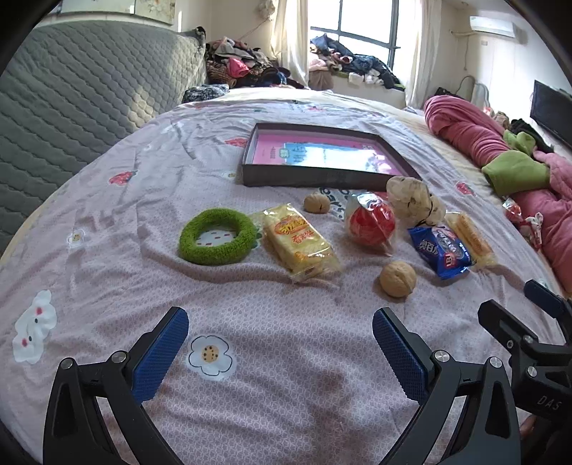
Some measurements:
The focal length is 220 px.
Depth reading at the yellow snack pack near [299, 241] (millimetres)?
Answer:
198
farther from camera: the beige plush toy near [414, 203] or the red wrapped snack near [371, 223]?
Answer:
beige plush toy
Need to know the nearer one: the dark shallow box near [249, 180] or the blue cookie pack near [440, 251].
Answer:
blue cookie pack
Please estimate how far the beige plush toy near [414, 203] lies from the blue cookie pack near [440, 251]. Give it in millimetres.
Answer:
74
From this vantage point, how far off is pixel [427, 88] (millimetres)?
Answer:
1988
